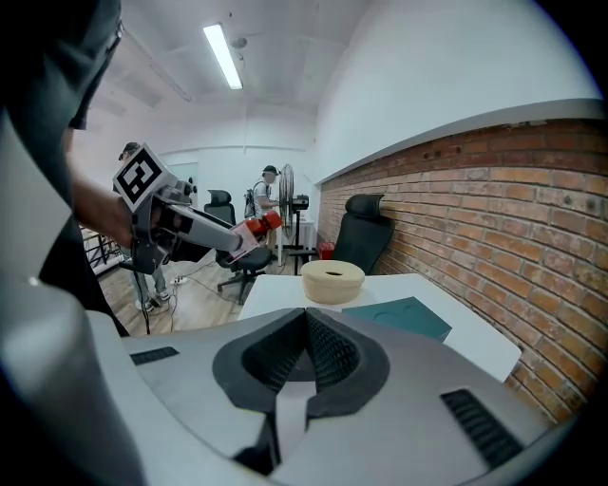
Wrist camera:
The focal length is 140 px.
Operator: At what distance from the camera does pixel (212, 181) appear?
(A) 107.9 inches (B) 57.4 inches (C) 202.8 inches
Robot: A
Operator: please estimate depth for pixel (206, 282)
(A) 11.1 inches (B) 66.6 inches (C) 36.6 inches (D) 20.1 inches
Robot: B
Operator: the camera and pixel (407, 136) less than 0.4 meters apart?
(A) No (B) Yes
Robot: A
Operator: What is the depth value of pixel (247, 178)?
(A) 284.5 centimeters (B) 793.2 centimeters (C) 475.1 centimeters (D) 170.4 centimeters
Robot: A
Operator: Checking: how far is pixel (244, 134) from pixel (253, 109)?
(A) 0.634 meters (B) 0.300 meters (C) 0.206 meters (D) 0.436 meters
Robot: A
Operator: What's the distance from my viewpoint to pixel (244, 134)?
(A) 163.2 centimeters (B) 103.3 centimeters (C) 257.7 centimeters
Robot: C
